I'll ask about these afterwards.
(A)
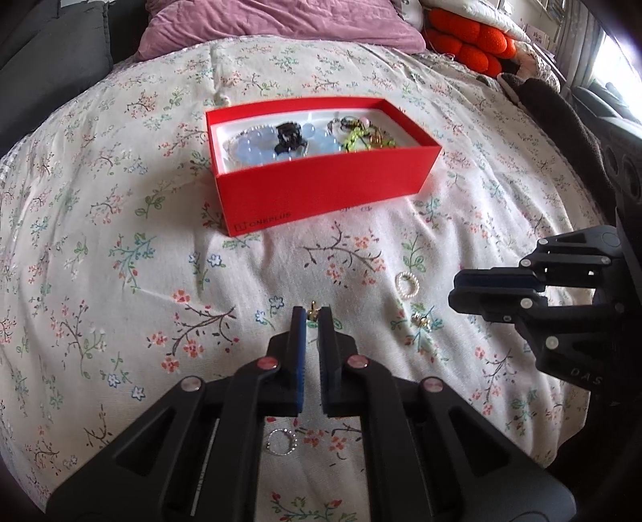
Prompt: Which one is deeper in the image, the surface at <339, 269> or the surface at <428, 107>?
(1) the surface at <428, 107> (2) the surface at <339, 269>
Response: 1

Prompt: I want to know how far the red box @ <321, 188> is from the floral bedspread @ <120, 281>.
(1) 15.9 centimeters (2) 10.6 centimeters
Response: 1

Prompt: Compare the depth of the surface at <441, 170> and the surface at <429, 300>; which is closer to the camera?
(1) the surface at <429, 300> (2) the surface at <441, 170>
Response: 1

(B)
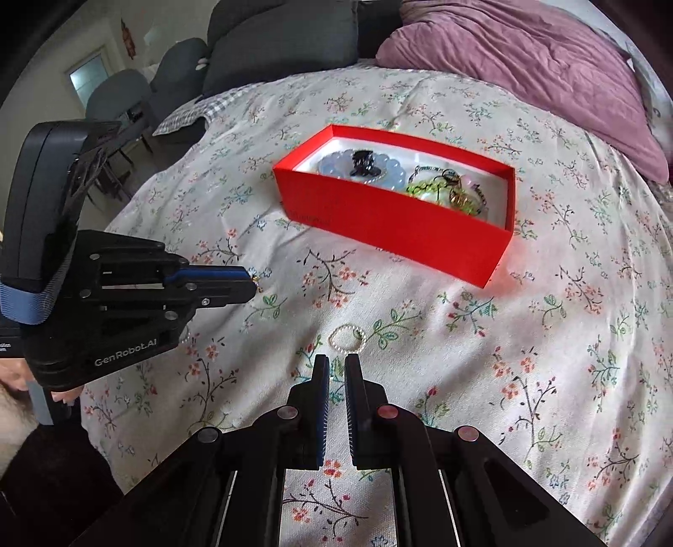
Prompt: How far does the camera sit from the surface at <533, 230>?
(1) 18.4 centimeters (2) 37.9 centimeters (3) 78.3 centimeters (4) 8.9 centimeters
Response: 1

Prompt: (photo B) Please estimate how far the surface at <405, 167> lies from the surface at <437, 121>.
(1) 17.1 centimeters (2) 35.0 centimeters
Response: 1

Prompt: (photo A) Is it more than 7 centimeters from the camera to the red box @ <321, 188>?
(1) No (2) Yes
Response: 2

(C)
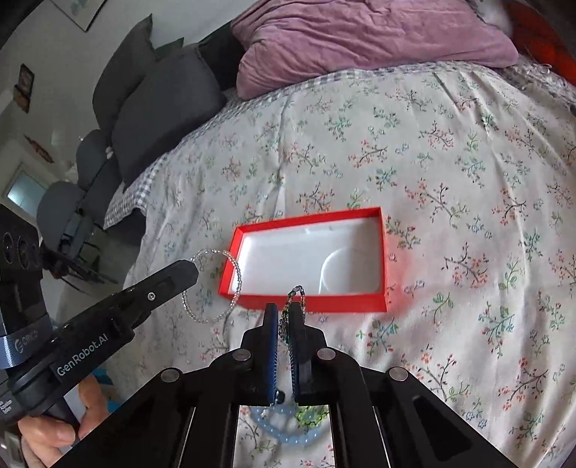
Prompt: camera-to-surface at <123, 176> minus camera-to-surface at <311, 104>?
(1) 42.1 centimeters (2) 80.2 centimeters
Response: 1

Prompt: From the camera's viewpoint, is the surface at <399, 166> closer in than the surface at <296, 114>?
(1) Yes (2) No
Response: 1

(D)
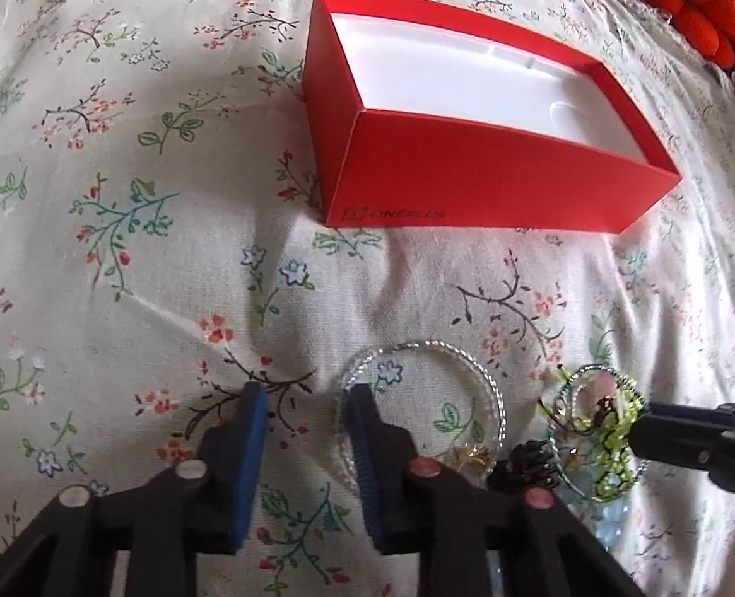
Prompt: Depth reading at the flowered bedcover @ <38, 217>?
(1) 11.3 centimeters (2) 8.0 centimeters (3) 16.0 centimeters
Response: 1

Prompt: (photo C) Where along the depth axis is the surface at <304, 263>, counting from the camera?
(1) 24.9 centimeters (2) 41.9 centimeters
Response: 1

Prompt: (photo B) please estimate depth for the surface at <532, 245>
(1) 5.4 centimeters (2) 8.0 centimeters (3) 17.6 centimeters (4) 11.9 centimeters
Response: 3

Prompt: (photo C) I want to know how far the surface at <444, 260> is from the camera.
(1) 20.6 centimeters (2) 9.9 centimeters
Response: 1

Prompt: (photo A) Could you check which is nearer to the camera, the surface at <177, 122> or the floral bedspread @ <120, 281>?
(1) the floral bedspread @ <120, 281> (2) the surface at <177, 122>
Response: 1

